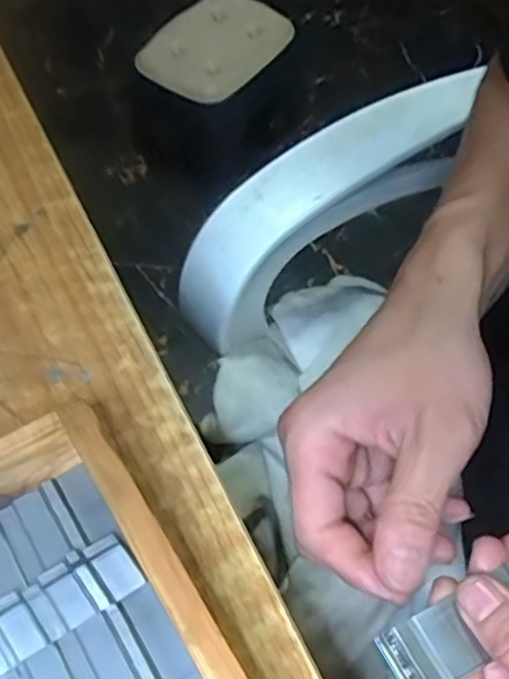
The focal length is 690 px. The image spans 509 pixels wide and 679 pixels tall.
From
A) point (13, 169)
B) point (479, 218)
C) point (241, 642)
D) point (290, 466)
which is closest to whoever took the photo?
point (241, 642)

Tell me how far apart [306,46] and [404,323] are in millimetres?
1564

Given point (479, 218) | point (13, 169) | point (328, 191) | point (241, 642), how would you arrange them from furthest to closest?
point (328, 191) → point (13, 169) → point (479, 218) → point (241, 642)

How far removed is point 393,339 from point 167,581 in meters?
0.130

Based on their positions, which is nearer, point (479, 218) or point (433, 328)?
point (433, 328)

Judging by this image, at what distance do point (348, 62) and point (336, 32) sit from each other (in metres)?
0.129

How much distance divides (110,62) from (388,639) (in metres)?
1.639

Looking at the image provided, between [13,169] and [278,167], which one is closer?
[13,169]

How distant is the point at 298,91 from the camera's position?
1.525 meters

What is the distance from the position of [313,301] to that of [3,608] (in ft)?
1.282

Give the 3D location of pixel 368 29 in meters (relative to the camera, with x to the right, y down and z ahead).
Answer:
(0.258, -0.685, 1.680)

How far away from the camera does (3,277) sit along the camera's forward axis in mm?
346

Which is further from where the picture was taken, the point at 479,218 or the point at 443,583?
the point at 479,218

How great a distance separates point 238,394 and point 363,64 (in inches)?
51.75

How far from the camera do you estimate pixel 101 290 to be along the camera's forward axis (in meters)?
0.338

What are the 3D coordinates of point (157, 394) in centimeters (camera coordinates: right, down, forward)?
(-4.3, 2.5, 30.6)

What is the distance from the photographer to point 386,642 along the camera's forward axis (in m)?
0.249

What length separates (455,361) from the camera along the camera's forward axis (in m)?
0.271

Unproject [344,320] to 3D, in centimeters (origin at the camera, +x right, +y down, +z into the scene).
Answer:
(6.6, -1.2, 51.4)

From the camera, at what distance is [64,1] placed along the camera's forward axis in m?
1.811

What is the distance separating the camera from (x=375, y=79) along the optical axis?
1617mm

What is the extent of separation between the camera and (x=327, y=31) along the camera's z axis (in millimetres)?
1717

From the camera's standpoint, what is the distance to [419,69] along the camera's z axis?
1.617 metres
